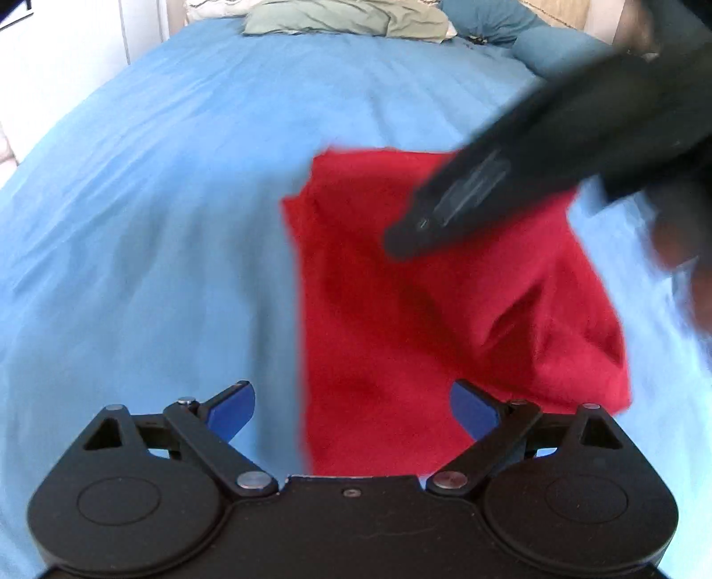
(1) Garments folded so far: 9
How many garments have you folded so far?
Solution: I have folded 9 garments so far.
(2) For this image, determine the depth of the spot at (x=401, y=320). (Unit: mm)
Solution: Around 194 millimeters.
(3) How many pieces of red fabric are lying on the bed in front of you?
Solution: Just one
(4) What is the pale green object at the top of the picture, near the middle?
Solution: It is a pillow at the head of the bed.
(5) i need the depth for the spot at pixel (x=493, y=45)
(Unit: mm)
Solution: The camera is 832 millimeters from the spot at pixel (x=493, y=45).
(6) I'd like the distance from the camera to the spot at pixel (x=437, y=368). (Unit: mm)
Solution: The spot at pixel (x=437, y=368) sits about 179 millimeters away.
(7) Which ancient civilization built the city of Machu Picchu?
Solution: The Inca civilization built Machu Picchu in the 15th century.
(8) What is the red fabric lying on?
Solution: The blue bed covering
